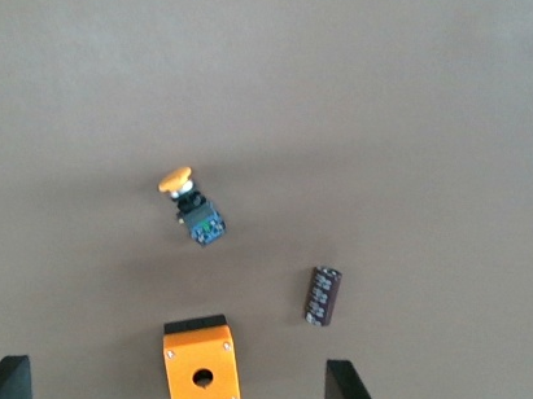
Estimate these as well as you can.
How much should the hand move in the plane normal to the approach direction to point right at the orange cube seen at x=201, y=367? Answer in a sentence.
The alignment correction needed for the orange cube seen at x=201, y=367 in the gripper frame is 0.001 m to the left and 0.165 m down.
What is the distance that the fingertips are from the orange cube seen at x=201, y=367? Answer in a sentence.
From the end effector fingertips to the orange cube seen at x=201, y=367 it is 0.378 m.
